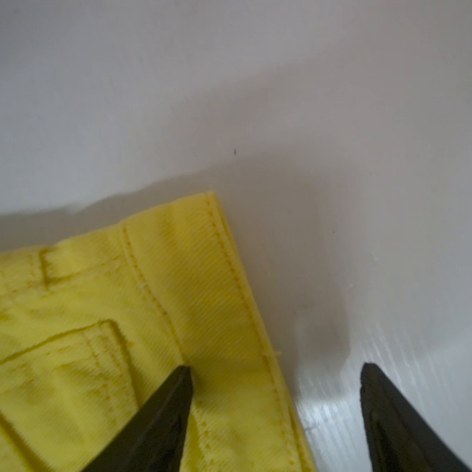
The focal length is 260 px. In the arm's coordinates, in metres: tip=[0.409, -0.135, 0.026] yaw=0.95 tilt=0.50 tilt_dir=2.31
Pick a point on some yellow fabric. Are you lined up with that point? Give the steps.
Yellow fabric: at (37, 340)
Where the gripper would land: (272, 377)
Offset right in the image ≈ -0.082 m
Offset up in the image ≈ 0.014 m
Image right, in the arm's axes = (cos(yaw), sin(yaw)) = (cos(0.95), sin(0.95)) = (0.582, 0.813)
Image up, in the arm's axes = (-sin(yaw), cos(yaw)) = (-0.813, 0.582)
Move = offset right · image right + offset up · image up = -0.082 · (0.582, 0.813) + 0.014 · (-0.813, 0.582) = (-0.059, -0.059) m
Goal = tip + move = (0.409, -0.135) + (-0.059, -0.059) = (0.350, -0.194) m
Distance to move = √((-0.059)² + (-0.059)²) = 0.083 m
Lined up (within 0.02 m)? 0.083 ≥ 0.02, so no
